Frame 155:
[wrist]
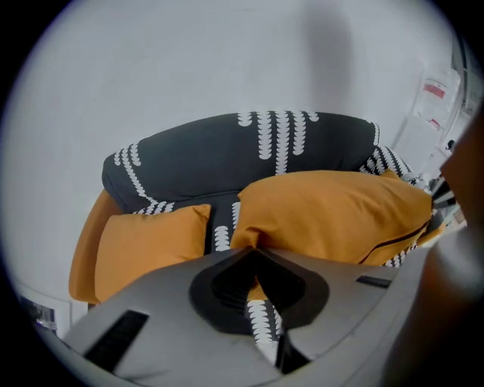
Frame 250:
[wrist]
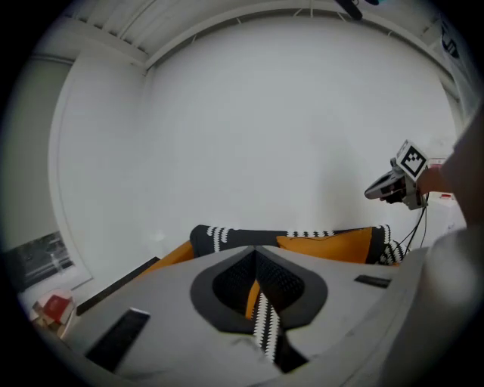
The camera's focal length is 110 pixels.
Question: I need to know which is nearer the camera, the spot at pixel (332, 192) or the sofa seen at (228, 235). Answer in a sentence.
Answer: The spot at pixel (332, 192) is closer.

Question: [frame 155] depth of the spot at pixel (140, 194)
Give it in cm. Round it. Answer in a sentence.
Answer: It's 43cm away.

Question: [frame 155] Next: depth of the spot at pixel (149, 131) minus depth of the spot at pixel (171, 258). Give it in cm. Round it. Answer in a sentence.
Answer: The gap is 14cm.

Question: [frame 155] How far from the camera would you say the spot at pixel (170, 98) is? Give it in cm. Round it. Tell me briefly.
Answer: Approximately 27cm.

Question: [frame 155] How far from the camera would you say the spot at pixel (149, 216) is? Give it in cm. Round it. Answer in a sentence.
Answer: It's roughly 28cm from the lens.

